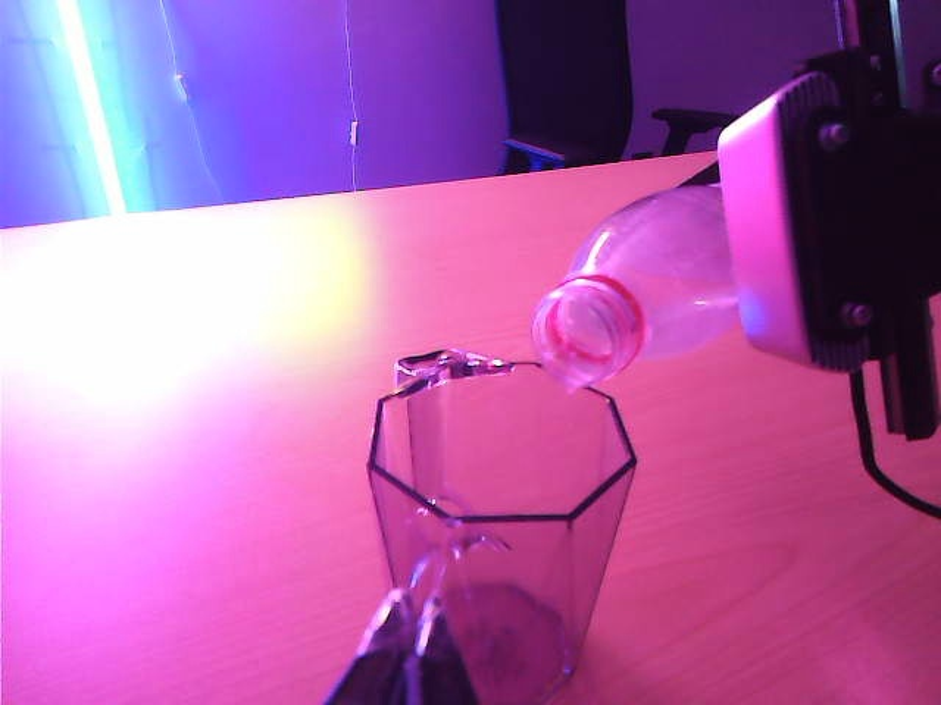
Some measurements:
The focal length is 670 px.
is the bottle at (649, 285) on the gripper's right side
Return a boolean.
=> True
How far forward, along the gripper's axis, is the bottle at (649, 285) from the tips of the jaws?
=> 0.132m.
